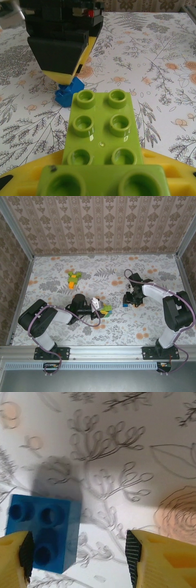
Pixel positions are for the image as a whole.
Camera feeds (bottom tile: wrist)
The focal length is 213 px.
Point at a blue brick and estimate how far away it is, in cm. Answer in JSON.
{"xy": [44, 535], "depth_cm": 10.3}
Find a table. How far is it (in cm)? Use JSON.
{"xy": [146, 395], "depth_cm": 9.0}
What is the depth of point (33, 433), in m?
0.108
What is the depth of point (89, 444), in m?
0.103
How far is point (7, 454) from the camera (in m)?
0.116
